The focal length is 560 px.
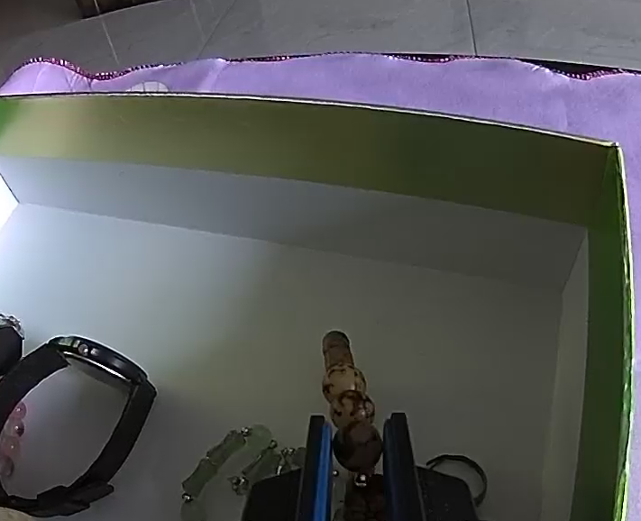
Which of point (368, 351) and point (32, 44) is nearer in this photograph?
point (368, 351)

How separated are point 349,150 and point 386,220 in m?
0.032

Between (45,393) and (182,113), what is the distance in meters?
0.119

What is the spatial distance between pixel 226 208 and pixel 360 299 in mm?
63

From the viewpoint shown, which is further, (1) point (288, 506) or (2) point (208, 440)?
(2) point (208, 440)

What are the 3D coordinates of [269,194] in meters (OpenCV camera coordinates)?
(-0.019, -0.024, 0.202)

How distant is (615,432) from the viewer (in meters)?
0.095

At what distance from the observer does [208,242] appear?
0.751 ft

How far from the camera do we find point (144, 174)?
215 millimetres

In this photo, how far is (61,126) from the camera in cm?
20.6

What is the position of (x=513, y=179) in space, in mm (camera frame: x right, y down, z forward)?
(58, -25, 160)

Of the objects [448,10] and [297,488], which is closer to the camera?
[297,488]

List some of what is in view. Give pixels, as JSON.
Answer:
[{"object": "brown bead bracelet", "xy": [346, 382]}]

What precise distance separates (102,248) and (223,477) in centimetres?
12.2

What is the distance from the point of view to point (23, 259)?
0.242 metres

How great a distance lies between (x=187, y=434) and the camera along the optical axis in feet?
0.587

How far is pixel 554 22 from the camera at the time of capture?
114.1cm

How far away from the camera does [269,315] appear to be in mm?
204
